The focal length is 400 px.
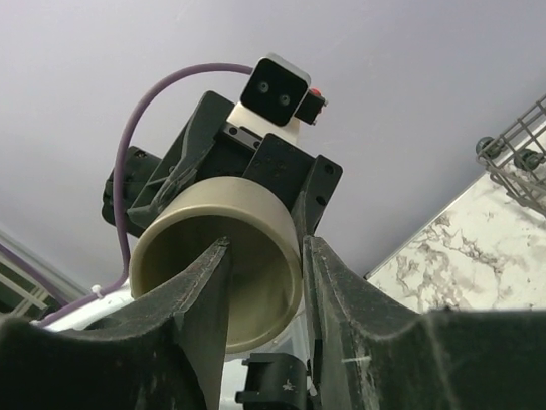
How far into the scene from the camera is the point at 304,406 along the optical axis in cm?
43.4

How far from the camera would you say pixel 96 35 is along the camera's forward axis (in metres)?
0.594

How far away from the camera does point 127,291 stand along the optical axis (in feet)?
1.280

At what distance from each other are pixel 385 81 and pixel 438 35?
0.106m

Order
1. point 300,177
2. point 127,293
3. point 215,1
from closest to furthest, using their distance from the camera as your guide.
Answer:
point 300,177 < point 127,293 < point 215,1

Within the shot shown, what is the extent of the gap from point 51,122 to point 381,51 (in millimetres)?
538

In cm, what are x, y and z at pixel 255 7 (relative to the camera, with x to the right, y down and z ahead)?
(-2.5, -29.6, 58.3)

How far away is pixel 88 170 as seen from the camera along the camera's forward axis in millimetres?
665

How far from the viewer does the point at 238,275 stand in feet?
0.595

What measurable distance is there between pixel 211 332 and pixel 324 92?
569 mm

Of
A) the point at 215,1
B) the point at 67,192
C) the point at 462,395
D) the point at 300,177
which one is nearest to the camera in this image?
the point at 462,395

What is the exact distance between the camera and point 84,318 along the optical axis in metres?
0.403

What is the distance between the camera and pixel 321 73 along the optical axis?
2.024ft

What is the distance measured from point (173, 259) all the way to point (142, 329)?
0.342ft

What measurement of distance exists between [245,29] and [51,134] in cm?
35.6

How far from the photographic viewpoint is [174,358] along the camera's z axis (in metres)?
0.076

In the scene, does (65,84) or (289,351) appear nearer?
(65,84)

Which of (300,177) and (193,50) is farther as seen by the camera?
(193,50)

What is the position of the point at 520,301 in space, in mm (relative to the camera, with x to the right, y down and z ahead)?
(274, 107, 426)

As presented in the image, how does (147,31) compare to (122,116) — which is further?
(122,116)

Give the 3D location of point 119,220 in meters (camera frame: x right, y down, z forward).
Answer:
(-0.125, 0.013, 0.325)

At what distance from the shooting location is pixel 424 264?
1.940ft

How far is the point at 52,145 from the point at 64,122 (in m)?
0.045
